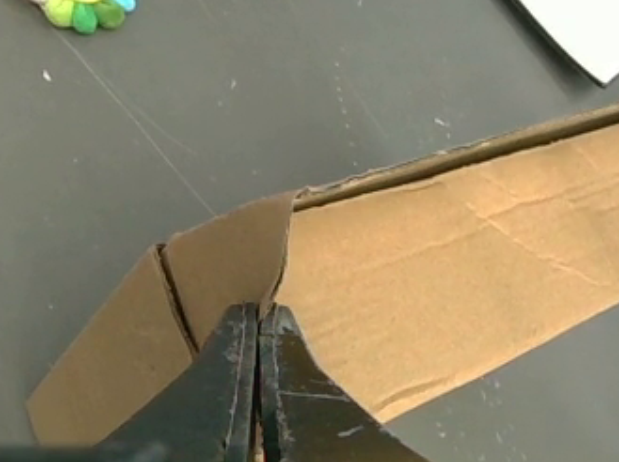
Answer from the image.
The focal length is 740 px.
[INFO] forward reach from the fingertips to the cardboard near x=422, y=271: 44 mm.
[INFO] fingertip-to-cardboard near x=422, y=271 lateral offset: 46 mm right.
